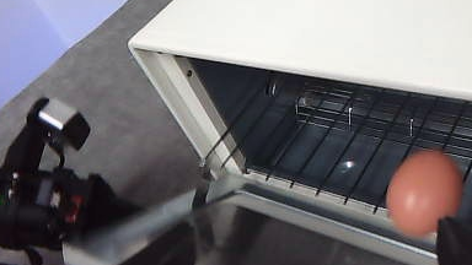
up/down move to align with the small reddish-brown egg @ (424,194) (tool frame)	down: 10.9 cm
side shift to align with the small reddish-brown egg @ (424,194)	right: 7.0 cm
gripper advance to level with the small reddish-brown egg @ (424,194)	20.5 cm
